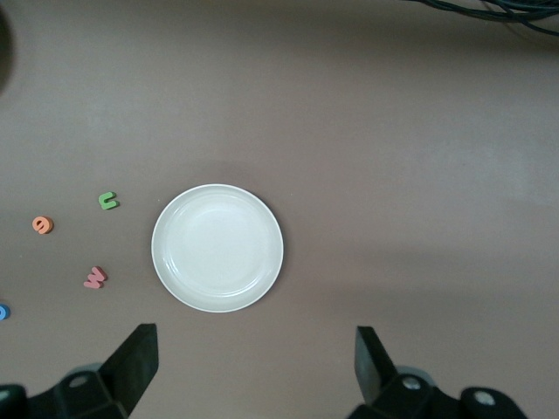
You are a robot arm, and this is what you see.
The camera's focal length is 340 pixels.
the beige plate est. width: 20 centimeters.
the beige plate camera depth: 53 centimeters.
